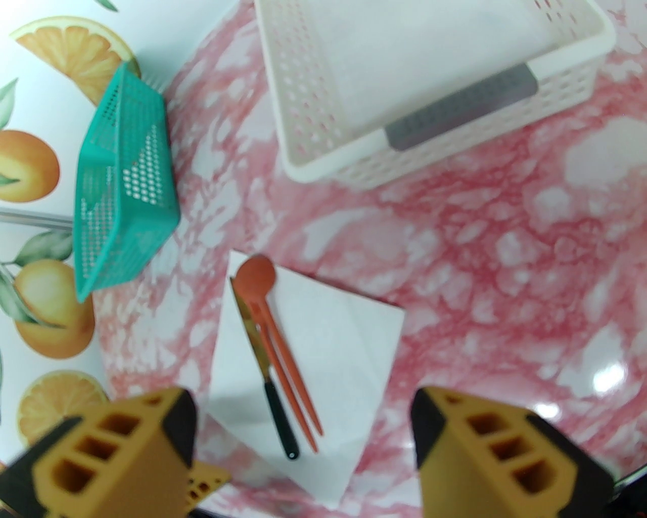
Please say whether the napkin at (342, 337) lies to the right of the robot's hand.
yes
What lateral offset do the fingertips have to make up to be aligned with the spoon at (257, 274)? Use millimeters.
44 millimeters to the left
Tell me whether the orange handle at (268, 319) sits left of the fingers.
yes
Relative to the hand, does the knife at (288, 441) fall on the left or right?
left
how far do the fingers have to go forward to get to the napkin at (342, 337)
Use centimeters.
13.4 centimeters
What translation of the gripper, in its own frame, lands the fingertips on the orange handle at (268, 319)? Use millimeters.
33 millimeters to the left, then 108 millimeters down, then 171 millimeters forward
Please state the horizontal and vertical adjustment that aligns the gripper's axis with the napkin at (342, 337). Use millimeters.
27 millimeters to the right, then 95 millimeters down
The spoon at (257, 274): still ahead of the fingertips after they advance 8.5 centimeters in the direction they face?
yes
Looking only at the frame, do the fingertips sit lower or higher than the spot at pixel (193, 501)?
higher
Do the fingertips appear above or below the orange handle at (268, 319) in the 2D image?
below
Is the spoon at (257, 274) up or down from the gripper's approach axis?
down
